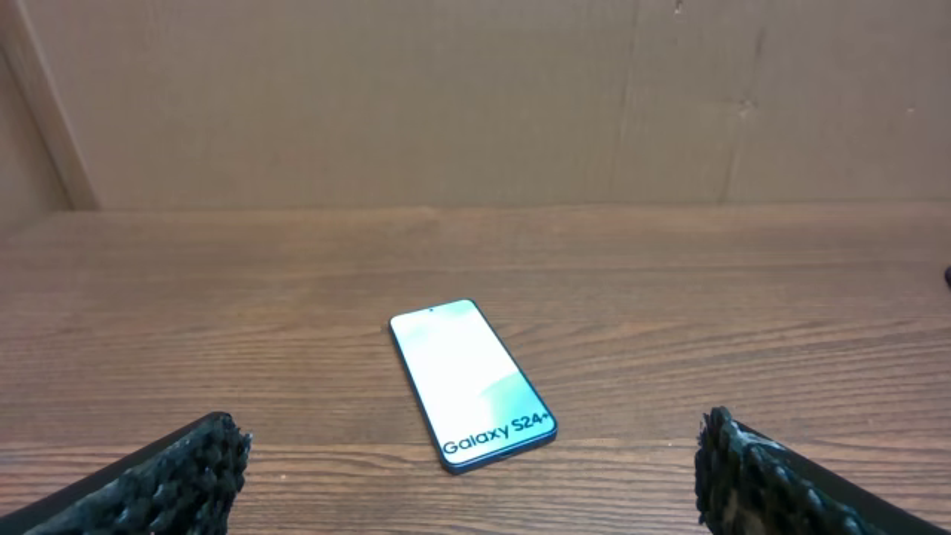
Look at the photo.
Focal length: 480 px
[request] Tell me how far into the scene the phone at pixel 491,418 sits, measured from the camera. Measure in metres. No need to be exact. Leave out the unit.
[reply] 0.30
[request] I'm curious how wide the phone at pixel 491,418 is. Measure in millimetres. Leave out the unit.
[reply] 74
